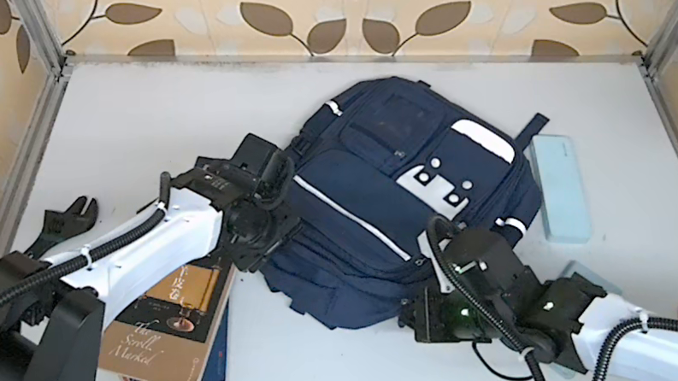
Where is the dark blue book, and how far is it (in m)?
(217, 359), 0.851 m
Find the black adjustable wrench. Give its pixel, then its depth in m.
(79, 218), 0.999 m
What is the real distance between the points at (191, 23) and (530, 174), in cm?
67.3
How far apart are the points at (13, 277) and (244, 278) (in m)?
0.497
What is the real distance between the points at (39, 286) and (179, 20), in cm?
81.6
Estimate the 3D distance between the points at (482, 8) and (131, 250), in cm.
86.2
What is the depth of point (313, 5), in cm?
116.5
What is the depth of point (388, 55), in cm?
126.3
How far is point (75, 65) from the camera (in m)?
1.244
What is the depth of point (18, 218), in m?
1.031
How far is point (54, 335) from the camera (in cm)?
44.8
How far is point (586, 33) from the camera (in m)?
1.220
